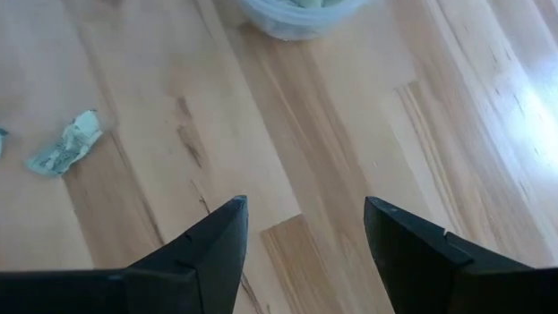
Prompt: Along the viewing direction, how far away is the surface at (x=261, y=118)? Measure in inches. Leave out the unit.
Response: 8.0

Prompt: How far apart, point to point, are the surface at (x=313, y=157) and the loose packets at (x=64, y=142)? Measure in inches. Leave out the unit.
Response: 6.1

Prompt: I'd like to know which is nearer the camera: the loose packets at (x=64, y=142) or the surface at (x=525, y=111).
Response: loose packets at (x=64, y=142)

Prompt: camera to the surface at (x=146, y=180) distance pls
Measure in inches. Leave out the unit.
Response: 7.4

